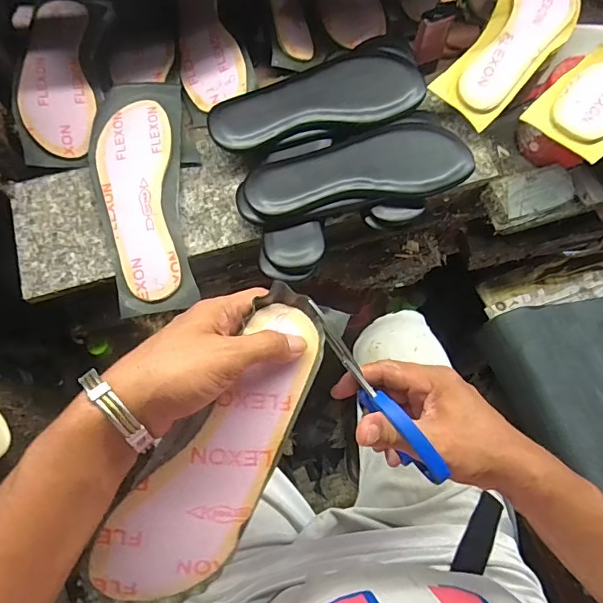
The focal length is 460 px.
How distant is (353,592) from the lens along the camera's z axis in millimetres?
379

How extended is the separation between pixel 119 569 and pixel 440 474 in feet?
0.786

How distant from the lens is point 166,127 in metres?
0.543

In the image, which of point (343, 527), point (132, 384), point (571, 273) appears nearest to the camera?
point (132, 384)

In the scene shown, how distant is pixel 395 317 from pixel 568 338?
260 millimetres

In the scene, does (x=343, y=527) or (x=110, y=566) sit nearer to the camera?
(x=110, y=566)

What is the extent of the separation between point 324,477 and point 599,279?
2.206ft

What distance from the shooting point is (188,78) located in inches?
23.57

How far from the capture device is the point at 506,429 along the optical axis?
0.343 metres

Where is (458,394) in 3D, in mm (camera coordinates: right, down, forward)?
(121, 72, 352)

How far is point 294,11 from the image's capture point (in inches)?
24.78

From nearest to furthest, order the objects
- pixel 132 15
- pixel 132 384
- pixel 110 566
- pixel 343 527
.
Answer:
pixel 132 384 < pixel 110 566 < pixel 343 527 < pixel 132 15

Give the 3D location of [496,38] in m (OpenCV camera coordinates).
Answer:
(0.225, -0.303, 0.527)

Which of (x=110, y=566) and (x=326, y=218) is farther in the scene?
(x=326, y=218)

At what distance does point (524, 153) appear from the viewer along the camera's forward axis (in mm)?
604

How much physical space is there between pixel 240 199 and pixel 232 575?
0.402 metres

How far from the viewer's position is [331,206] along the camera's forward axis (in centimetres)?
50.8

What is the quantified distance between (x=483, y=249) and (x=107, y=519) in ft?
1.827

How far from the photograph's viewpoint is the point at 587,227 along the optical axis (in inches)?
25.61

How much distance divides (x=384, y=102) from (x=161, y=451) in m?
0.433

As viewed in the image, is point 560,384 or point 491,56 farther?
point 560,384

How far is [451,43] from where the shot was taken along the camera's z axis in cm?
62.0

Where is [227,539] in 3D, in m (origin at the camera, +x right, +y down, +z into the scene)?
(-0.054, 0.174, 0.334)
